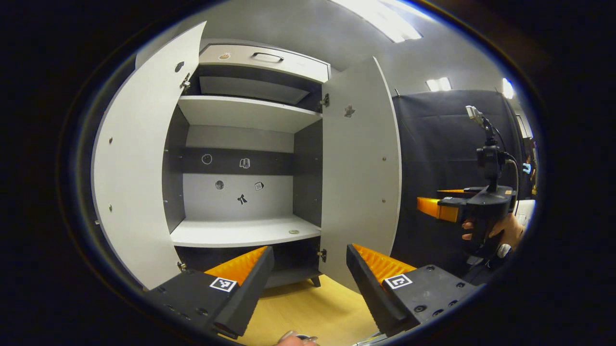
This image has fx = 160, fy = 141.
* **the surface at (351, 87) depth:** 0.369 m
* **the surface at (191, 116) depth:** 0.410 m
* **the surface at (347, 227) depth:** 0.383 m
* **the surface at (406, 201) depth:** 1.011 m
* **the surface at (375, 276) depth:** 0.078 m
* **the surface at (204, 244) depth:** 0.310 m
